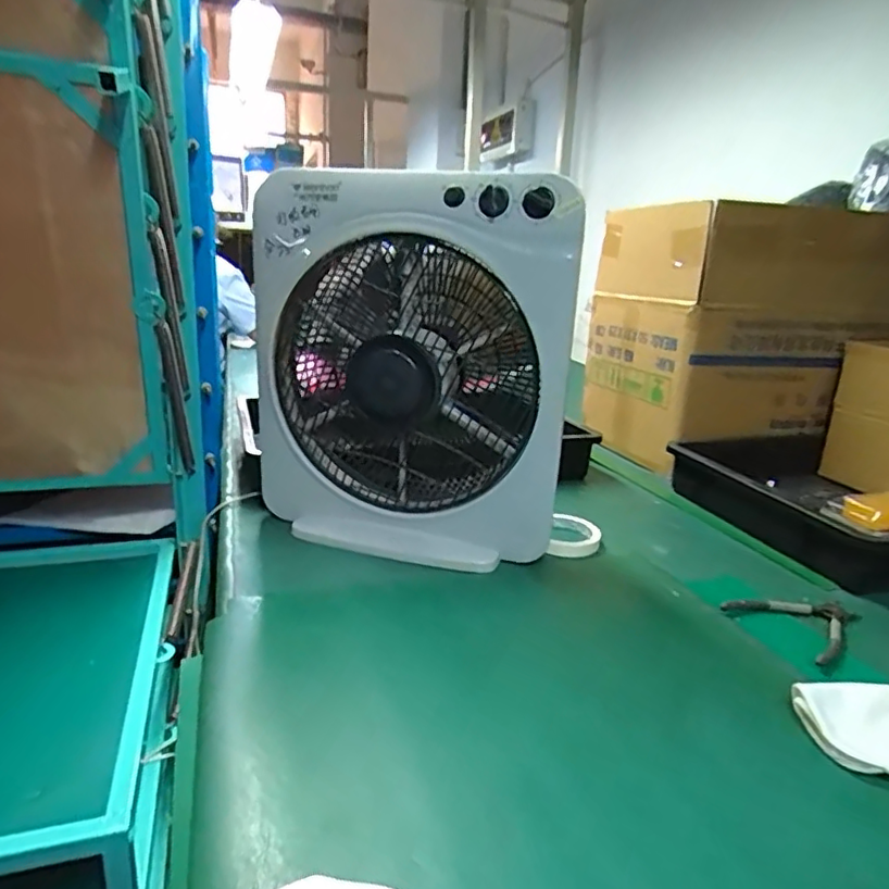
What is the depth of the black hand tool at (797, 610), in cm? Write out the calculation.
Opposite edges: (727, 600), (836, 662)
Real size across the line of sight ≈ 12.9 cm
Size in the image = √((836 − 727)² + (662 − 600)²) = 125 px
Focal length ≈ 630 px
Distance from the camera = focal length × real size ÷ size in the image = 630 × 12.9 ÷ 125 = 65.0 cm
